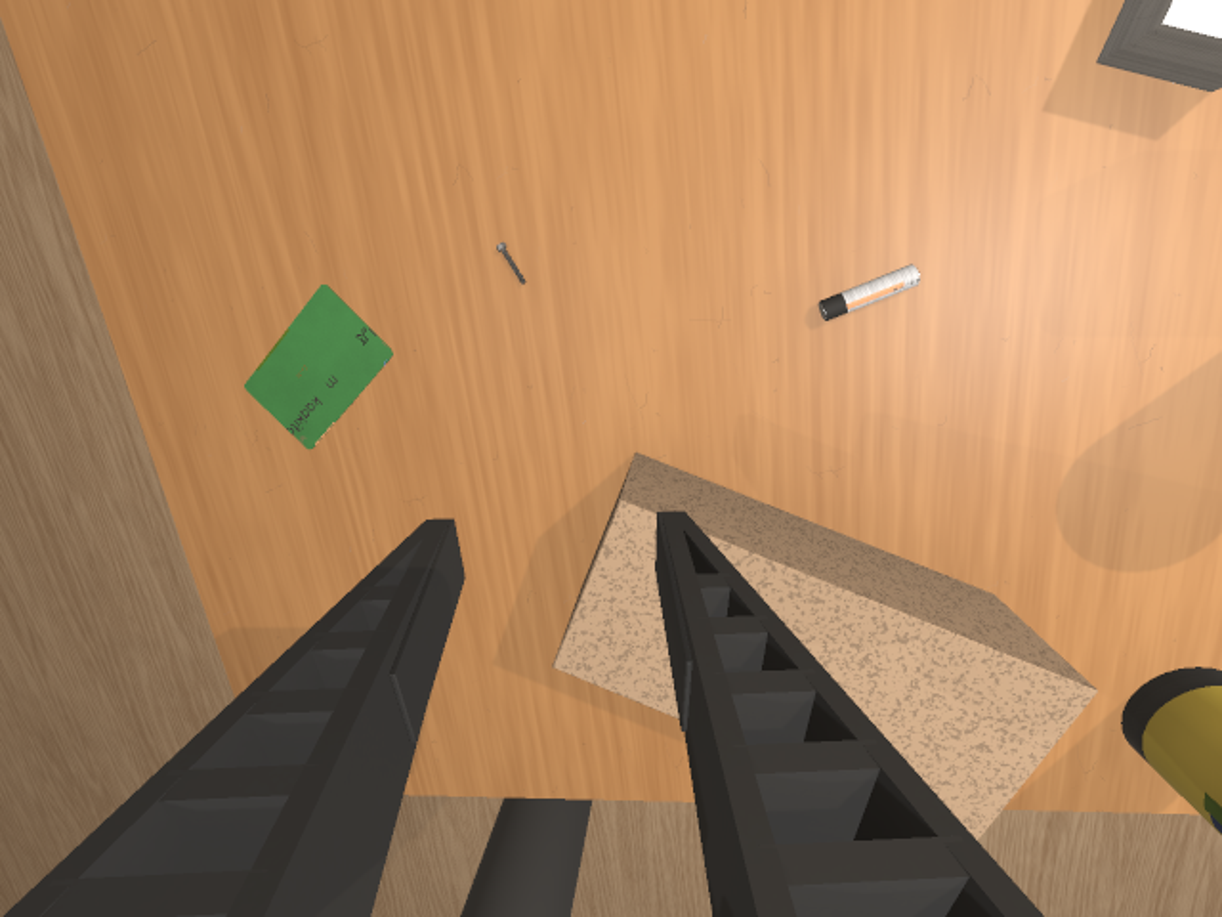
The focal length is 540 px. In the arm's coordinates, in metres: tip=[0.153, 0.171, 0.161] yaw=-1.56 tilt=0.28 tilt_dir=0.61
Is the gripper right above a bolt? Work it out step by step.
Bolt: pixel (503, 249)
Spot straight below the gripper: (636, 399)
Offset right in the picture ≈ -0.068 m
Offset up in the picture ≈ 0.080 m
Picture right, in the arm's axes = (cos(yaw), sin(yaw)) = (cos(-1.56), sin(-1.56)) = (0.011, -1.000)
Picture up, in the arm's axes = (-sin(yaw), cos(yaw)) = (1.000, 0.011)
Move = offset right × picture right + offset up × picture up = -0.068 × (0.011, -1.000) + 0.080 × (1.000, 0.011) = (0.079, 0.069) m
New position = tip + move = (0.153, 0.171) + (0.079, 0.069) = (0.232, 0.240) m
Length of the move = √(0.079² + 0.069²) = 0.105 m
Lined up (within 0.02 m)? 0.105 ≥ 0.02, so no
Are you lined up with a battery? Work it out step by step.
Battery: pixel (869, 293)
Spot straight below the gripper: (636, 399)
Offset right in the picture ≈ 0.113 m
Offset up in the picture ≈ 0.053 m
Picture right, in the arm's axes = (cos(yaw), sin(yaw)) = (cos(-1.56), sin(-1.56)) = (0.011, -1.000)
Picture up, in the arm's axes = (-sin(yaw), cos(yaw)) = (1.000, 0.011)
Move = offset right × picture right + offset up × picture up = 0.113 × (0.011, -1.000) + 0.053 × (1.000, 0.011) = (0.054, -0.112) m
New position = tip + move = (0.153, 0.171) + (0.054, -0.112) = (0.207, 0.059) m
Length of the move = √(0.054² + (-0.112)²) = 0.124 m
Lined up (within 0.02 m)? 0.124 ≥ 0.02, so no
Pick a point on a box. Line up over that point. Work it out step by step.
Box: pixel (856, 619)
Spot straight below the gripper: (636, 399)
Offset right in the picture ≈ 0.098 m
Offset up in the picture ≈ -0.080 m
Picture right, in the arm's axes = (cos(yaw), sin(yaw)) = (cos(-1.56), sin(-1.56)) = (0.011, -1.000)
Picture up, in the arm's axes = (-sin(yaw), cos(yaw)) = (1.000, 0.011)
Move = offset right × picture right + offset up × picture up = 0.098 × (0.011, -1.000) + (-0.080) × (1.000, 0.011) = (-0.079, -0.099) m
New position = tip + move = (0.153, 0.171) + (-0.079, -0.099) = (0.074, 0.072) m
Length of the move = √((-0.079)² + (-0.099)²) = 0.127 m
Lined up to begin with (within 0.02 m)? 0.127 ≥ 0.02, so no
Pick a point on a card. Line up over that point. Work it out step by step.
Card: pixel (317, 367)
Spot straight below the gripper: (636, 399)
Offset right in the picture ≈ -0.186 m
Offset up in the picture ≈ 0.019 m
Picture right, in the arm's axes = (cos(yaw), sin(yaw)) = (cos(-1.56), sin(-1.56)) = (0.011, -1.000)
Picture up, in the arm's axes = (-sin(yaw), cos(yaw)) = (1.000, 0.011)
Move = offset right × picture right + offset up × picture up = -0.186 × (0.011, -1.000) + 0.019 × (1.000, 0.011) = (0.017, 0.186) m
New position = tip + move = (0.153, 0.171) + (0.017, 0.186) = (0.170, 0.357) m
Length of the move = √(0.017² + 0.186²) = 0.187 m
Lined up to begin with (within 0.02 m)? 0.187 ≥ 0.02, so no
